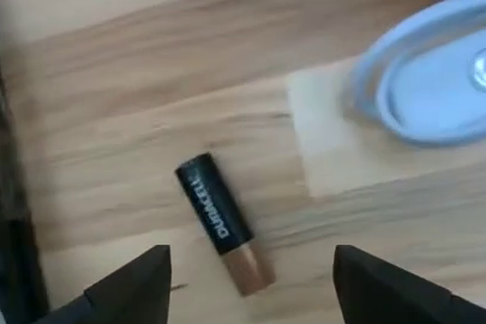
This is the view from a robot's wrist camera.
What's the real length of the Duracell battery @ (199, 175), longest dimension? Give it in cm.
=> 5.1 cm
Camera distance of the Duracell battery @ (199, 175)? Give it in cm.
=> 13.3 cm
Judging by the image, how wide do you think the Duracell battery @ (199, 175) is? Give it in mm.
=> 13 mm
